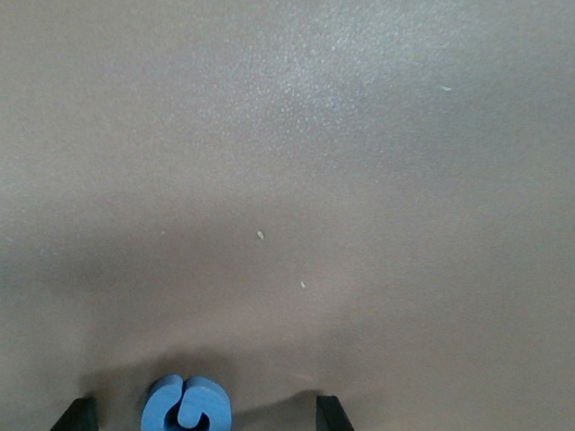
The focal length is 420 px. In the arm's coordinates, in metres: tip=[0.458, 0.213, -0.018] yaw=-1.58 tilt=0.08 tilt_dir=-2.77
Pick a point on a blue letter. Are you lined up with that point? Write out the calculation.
Blue letter: pixel (185, 419)
Spot straight below the gripper: (206, 408)
Error right in the image ≈ -0.006 m
Error up in the image ≈ 0.009 m (measured parallel to the ground, though from here the point appears below the landing spot)
Image right, in the arm's axes = (cos(yaw), sin(yaw)) = (cos(-1.58), sin(-1.58)) = (-0.009, -1.000)
Image up, in the arm's axes = (-sin(yaw), cos(yaw)) = (1.000, -0.009)
Move = error right × image right + error up × image up = -0.006 × (-0.009, -1.000) + 0.009 × (1.000, -0.009) = (0.009, 0.006) m
Goal = tip + move = (0.458, 0.213) + (0.009, 0.006) = (0.467, 0.219) m
Length of the move = √(0.009² + 0.006²) = 0.011 m
Lined up (within 0.02 m)? 0.011 < 0.02, so yes
